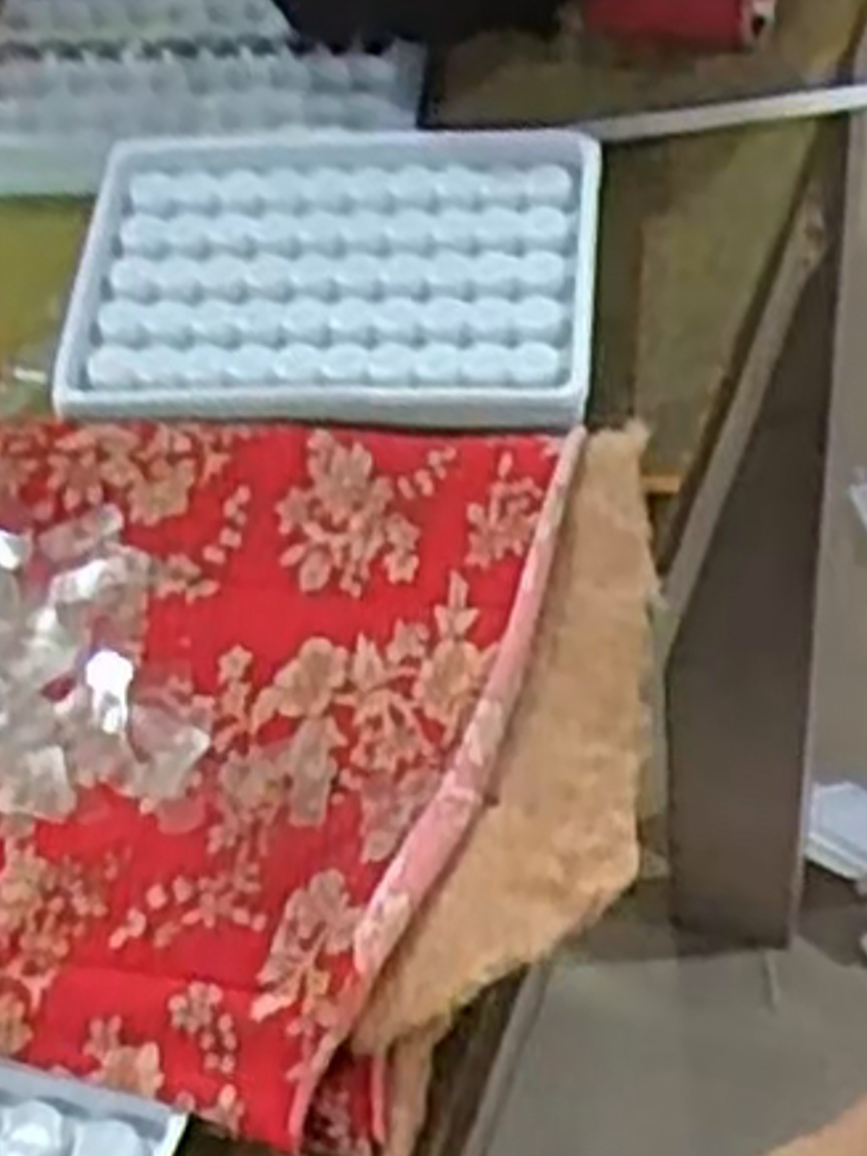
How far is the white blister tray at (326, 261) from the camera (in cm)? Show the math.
Endpoints: (73, 281), (596, 278)
Real size ≈ 13.1 cm
Apparent size = √((596 - 73)² + (281 - 278)²) = 523 px
Focal length ≈ 1850 px
Depth = focal length · real size / apparent size = 1850 · 13.1 / 523 = 46.3 cm
